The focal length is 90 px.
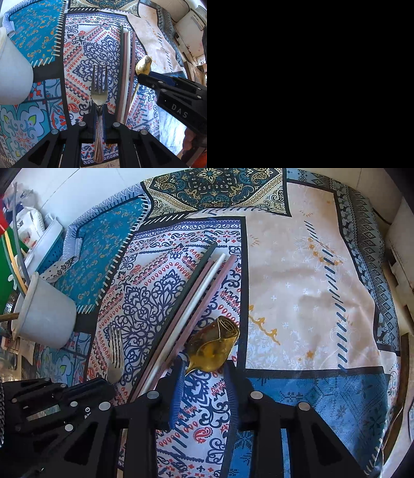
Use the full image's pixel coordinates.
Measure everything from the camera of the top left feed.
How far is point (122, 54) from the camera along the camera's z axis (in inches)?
6.34

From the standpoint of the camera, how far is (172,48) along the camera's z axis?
221 mm

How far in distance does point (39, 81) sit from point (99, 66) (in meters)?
0.10

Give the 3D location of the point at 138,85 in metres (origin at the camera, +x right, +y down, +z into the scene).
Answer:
(0.065, 0.002, 0.155)

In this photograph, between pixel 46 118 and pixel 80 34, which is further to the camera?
pixel 80 34

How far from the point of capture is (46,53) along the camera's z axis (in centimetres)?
12.7

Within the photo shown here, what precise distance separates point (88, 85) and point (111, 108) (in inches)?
1.95

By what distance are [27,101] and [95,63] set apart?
0.13 m

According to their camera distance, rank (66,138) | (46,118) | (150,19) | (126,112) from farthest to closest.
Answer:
(150,19) → (126,112) → (46,118) → (66,138)

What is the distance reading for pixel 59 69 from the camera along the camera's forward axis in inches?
4.99

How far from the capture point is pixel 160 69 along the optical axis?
0.603 ft

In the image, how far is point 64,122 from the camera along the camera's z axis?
11.1 centimetres

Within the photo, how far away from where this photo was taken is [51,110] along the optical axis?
11.0 cm

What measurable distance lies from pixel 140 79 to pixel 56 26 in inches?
7.91

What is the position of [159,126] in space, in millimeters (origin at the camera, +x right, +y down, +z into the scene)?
(124, 93, 150)

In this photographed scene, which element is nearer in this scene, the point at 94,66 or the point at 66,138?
the point at 66,138

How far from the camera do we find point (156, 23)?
0.25 metres

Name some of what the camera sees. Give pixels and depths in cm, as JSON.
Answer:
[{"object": "silver fork", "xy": [99, 97], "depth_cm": 11.8}]
